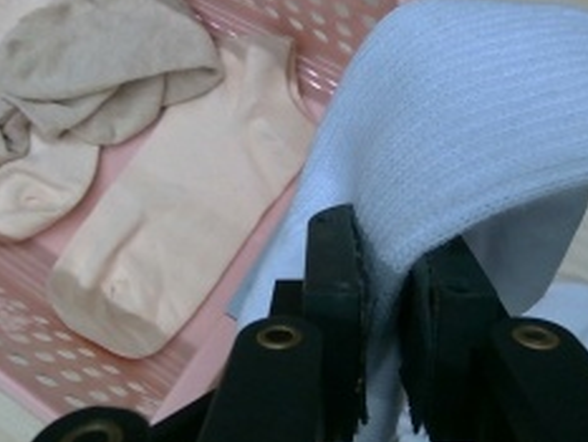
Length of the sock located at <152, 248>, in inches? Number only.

6.8

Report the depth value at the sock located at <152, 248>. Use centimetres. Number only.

28.2

